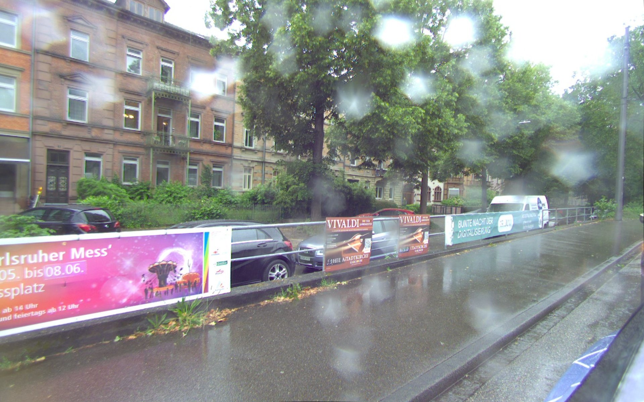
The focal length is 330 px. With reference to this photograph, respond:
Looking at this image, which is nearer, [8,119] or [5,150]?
[5,150]

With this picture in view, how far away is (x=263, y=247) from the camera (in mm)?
6558

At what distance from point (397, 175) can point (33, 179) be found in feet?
79.6

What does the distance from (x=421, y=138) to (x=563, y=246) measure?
22.9 ft

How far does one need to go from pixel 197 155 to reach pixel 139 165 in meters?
4.16

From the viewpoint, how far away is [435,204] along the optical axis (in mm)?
44437

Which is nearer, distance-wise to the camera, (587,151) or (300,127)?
(300,127)

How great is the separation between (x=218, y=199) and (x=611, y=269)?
21269 mm

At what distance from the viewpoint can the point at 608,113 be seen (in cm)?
2896

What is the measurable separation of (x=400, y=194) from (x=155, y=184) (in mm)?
30997

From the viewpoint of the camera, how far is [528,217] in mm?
11742

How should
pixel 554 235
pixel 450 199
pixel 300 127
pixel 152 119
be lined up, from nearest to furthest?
pixel 554 235
pixel 300 127
pixel 152 119
pixel 450 199

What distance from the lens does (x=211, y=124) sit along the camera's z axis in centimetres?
2618

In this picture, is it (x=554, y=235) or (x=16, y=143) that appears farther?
(x=16, y=143)

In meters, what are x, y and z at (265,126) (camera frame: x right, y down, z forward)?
(-2.63, -3.42, 16.74)

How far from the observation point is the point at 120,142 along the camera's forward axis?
2193cm

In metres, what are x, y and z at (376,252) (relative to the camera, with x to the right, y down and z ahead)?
(1.63, 1.46, 9.18)

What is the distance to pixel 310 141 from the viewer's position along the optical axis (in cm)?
1663

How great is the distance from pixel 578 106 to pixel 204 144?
30867 mm

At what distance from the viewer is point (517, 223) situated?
1114cm

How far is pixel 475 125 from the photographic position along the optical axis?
21.4m

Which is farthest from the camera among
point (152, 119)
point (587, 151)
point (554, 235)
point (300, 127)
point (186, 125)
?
point (587, 151)

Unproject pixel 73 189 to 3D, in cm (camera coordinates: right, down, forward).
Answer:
(-1494, -48, 2036)
